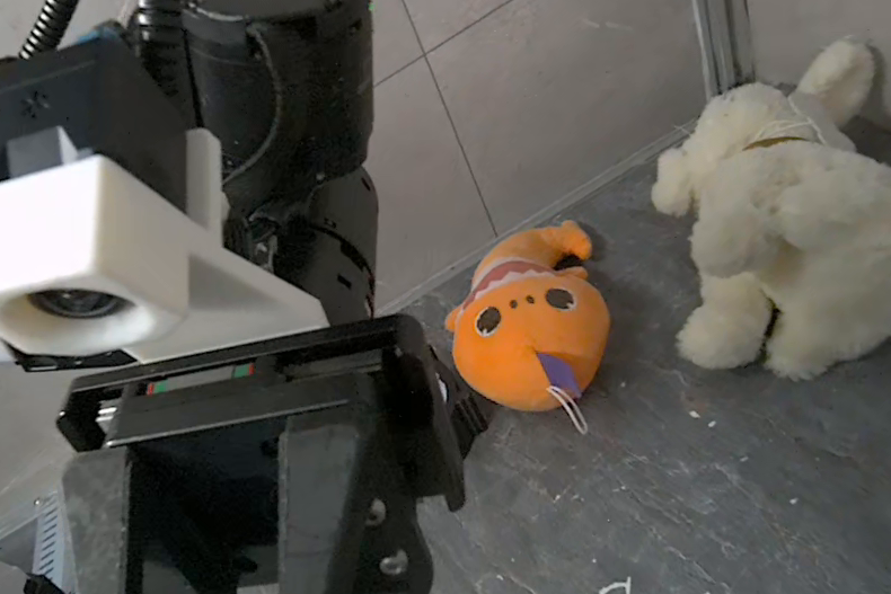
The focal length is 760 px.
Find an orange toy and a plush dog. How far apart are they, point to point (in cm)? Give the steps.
Orange toy: at (527, 327), depth ≈ 54.5 cm
Plush dog: at (820, 238), depth ≈ 46.9 cm
Offset across the image ≈ 17.4 cm
Depth offset = 54.5 − 46.9 = 7.6 cm
Straight-line distance = √(offset across the image² + depth offset²) = √(17.4² + 7.6²) = 19.0 cm
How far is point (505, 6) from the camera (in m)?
0.714
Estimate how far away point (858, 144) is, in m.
0.634
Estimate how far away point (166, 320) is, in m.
0.142
